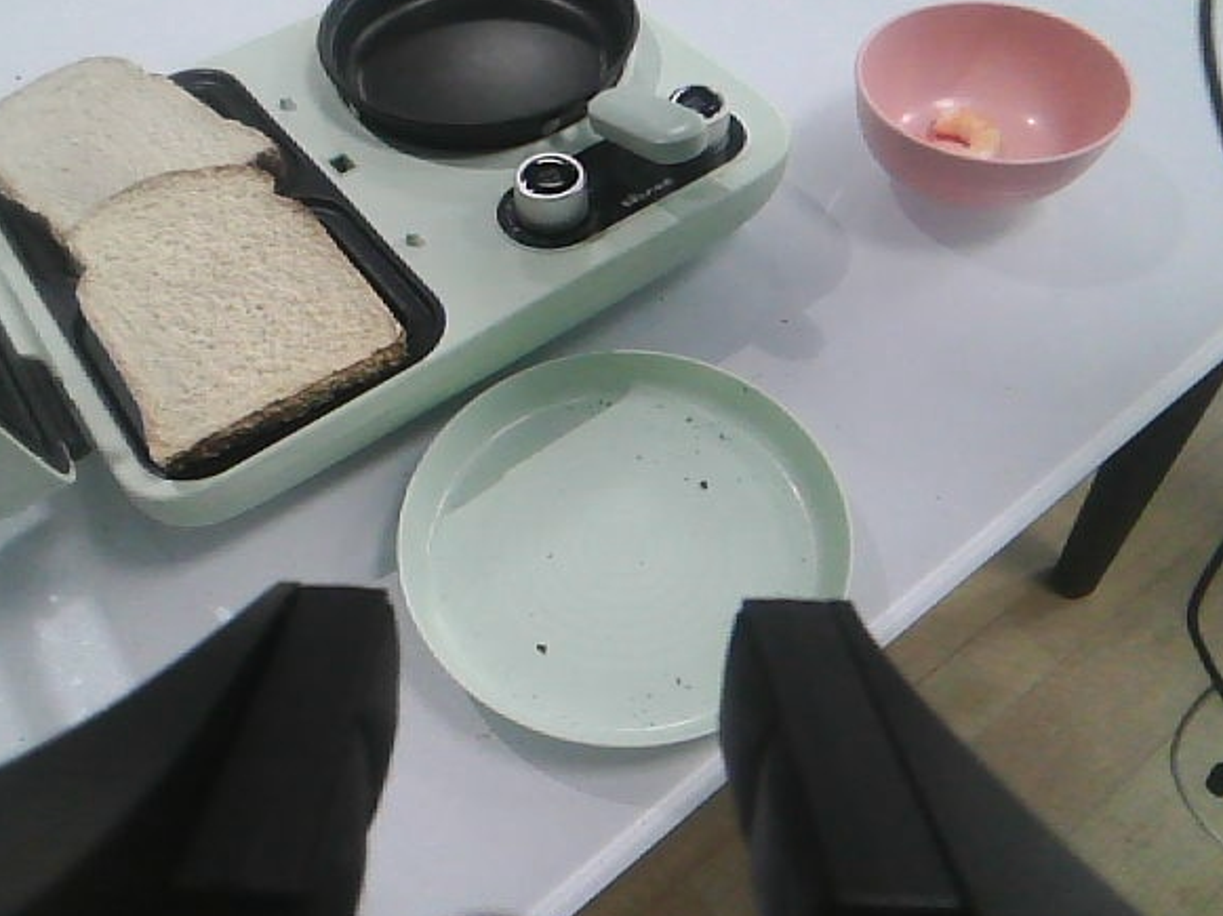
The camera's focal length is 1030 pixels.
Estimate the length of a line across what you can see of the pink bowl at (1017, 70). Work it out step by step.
Actual span: about 13.5 cm
Edges: (857, 104), (1129, 104)
Apparent span = 1129 - 857 = 272 px
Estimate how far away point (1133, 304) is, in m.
0.51
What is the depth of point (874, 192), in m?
0.56
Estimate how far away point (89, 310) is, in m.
0.42
